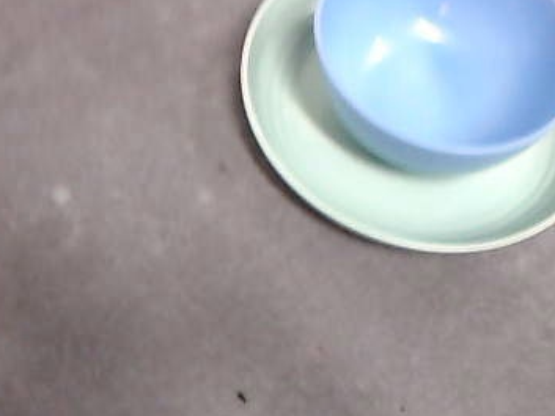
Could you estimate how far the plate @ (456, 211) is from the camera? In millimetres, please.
Roughly 369 millimetres.

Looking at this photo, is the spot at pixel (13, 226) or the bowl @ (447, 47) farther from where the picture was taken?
The bowl @ (447, 47) lies farther out.

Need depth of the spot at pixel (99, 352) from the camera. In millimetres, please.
The spot at pixel (99, 352) sits about 328 millimetres away.

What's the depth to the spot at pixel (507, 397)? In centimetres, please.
The spot at pixel (507, 397) sits about 32.5 centimetres away.

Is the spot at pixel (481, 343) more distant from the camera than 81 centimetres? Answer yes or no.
No

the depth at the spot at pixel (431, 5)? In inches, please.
The camera is 16.2 inches from the spot at pixel (431, 5).

